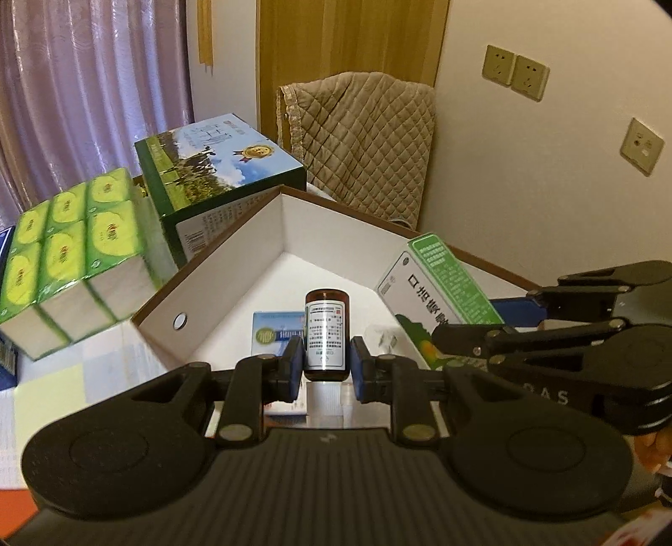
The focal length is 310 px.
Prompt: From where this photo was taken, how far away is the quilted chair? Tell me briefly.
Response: Roughly 63.8 centimetres from the viewpoint.

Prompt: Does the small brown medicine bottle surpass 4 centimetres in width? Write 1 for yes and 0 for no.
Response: 0

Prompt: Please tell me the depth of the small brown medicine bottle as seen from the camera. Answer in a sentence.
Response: It's about 13.9 centimetres away.

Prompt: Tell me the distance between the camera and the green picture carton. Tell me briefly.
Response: Maybe 40.2 centimetres.

